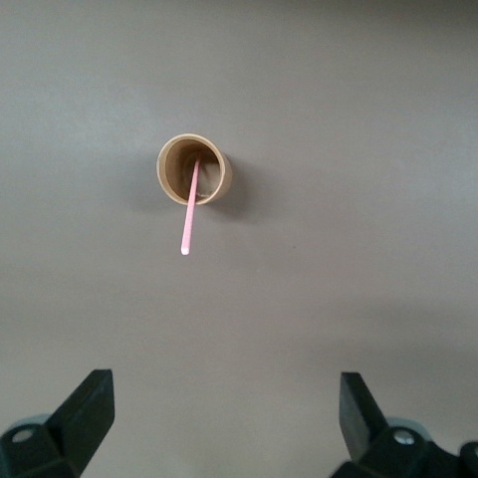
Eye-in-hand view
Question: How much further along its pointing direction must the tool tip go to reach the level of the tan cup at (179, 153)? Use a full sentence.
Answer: The fingertips would draw even with the tan cup at (179, 153) after a forward move of 34.9 centimeters.

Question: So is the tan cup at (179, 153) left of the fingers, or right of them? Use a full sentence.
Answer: In the photo, the tan cup at (179, 153) is found to the left of the gripper.

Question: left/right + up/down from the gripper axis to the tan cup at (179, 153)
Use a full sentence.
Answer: To line the gripper up with the tan cup at (179, 153) in its own frame, it should move 8.4 centimeters to the left and 13.2 centimeters up.

